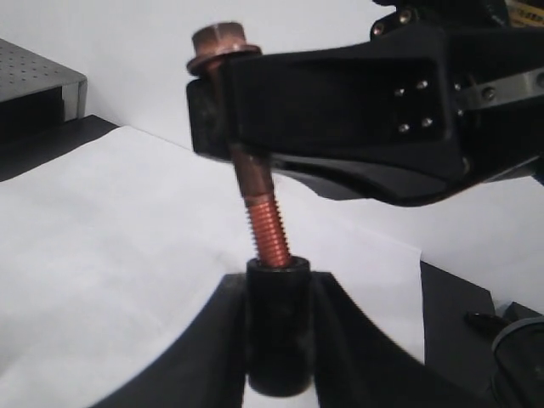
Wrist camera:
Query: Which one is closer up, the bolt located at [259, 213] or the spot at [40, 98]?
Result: The bolt located at [259, 213] sits closer.
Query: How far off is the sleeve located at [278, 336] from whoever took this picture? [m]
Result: It's about 0.104 metres away.
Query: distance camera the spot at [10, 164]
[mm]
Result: That's 585 millimetres.
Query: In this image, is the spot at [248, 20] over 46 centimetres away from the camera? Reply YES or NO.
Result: YES
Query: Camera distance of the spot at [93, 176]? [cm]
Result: Around 60.7 centimetres.
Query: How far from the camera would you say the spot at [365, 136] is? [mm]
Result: 128 millimetres or so.
